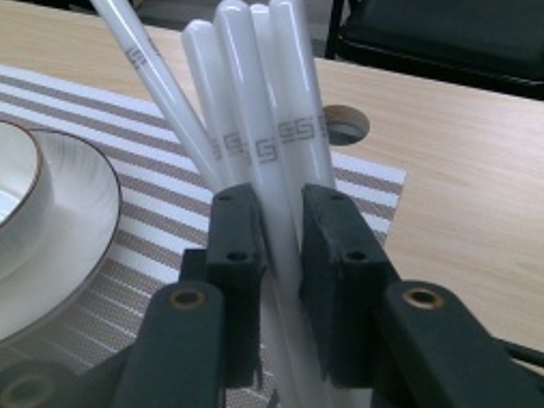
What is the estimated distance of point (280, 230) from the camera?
0.10m

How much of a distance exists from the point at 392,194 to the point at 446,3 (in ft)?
2.48

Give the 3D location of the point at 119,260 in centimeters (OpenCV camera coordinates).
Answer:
(-10.1, 3.8, 30.2)

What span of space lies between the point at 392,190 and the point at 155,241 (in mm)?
168

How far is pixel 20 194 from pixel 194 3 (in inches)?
70.48

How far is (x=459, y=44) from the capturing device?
2.760ft

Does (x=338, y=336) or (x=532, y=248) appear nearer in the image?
(x=338, y=336)

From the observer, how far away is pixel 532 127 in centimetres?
37.1

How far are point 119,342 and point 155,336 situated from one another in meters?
0.23

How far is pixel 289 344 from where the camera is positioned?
11.3 centimetres

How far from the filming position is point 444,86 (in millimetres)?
408

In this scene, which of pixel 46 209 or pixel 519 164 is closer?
pixel 46 209

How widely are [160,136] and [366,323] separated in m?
0.33

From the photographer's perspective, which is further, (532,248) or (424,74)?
(424,74)

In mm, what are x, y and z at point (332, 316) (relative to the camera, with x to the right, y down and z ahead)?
(10, 19, 80)

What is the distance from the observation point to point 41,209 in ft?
0.84

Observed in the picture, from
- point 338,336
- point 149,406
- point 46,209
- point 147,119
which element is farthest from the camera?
point 147,119

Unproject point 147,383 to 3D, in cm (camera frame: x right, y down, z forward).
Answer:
(-1.4, 2.1, 5.3)

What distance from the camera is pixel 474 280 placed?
0.29 meters

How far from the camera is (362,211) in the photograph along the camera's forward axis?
32.4cm

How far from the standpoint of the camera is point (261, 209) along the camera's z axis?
104mm

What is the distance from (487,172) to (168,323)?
0.33 meters

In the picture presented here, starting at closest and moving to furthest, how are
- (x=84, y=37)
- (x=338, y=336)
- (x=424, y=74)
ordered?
(x=338, y=336), (x=84, y=37), (x=424, y=74)
